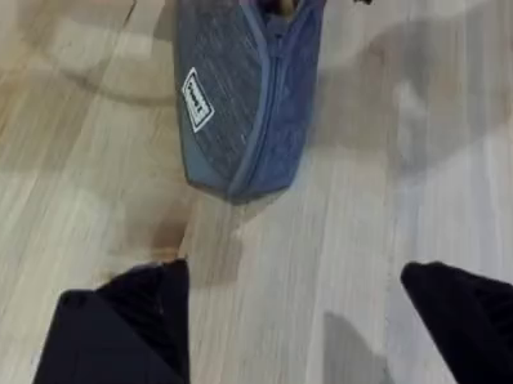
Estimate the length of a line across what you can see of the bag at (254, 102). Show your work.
Real span: about 9.0 cm
Edge pixels: (177, 102), (313, 102)
Apparent span = 313 - 177 = 136 px
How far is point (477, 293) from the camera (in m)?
0.167
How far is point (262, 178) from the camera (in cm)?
29.2
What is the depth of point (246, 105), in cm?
26.5
